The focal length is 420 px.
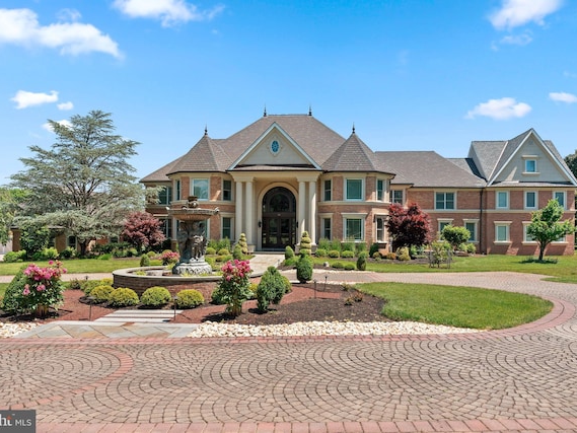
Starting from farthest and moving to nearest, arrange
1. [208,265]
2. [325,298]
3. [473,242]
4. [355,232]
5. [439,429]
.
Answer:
[473,242] > [355,232] > [208,265] > [325,298] > [439,429]

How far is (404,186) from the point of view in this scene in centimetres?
3734

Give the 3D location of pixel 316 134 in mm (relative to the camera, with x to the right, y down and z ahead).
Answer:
(2599, -7504, 37991)

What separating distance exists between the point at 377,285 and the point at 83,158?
90.1ft

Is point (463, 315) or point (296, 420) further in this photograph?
point (463, 315)

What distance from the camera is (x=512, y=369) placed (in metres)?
6.74

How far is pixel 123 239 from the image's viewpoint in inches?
1328

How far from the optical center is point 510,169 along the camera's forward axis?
36925 millimetres

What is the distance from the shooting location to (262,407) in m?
5.36

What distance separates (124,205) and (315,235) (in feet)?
50.5

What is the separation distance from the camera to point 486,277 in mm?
20214

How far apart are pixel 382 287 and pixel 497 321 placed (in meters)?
5.93

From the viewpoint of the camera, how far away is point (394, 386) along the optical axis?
599cm

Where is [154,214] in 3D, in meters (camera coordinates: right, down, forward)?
(-11.96, -0.18, 37.23)

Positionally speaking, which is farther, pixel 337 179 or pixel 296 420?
pixel 337 179

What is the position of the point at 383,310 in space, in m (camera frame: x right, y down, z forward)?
(2.61, 2.58, 11.38)

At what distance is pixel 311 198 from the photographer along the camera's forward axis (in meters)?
32.3

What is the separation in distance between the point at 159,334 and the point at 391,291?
852 centimetres

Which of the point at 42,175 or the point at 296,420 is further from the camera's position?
the point at 42,175

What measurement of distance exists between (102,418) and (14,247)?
40.0m

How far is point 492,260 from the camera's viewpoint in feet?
98.9

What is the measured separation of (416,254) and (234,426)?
93.2 ft

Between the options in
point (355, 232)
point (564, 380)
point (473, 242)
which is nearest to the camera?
point (564, 380)
